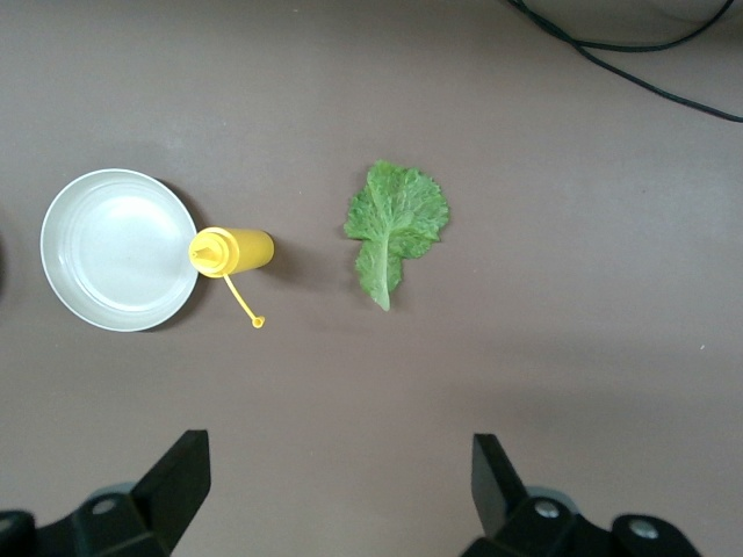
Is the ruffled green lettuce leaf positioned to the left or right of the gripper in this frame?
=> right
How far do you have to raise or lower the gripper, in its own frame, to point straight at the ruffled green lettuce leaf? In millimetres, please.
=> 86 up
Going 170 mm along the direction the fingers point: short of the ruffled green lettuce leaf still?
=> yes
